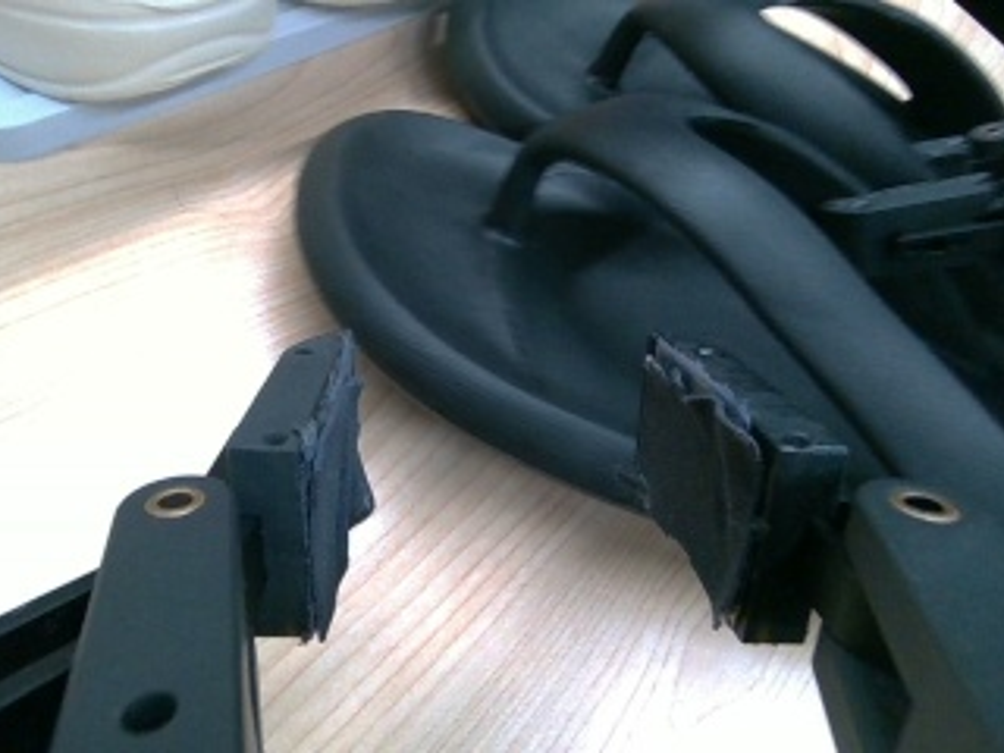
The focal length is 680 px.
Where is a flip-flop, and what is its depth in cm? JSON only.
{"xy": [547, 54], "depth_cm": 24.0}
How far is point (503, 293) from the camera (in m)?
0.187
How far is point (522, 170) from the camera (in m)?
0.181
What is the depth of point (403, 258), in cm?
17.8
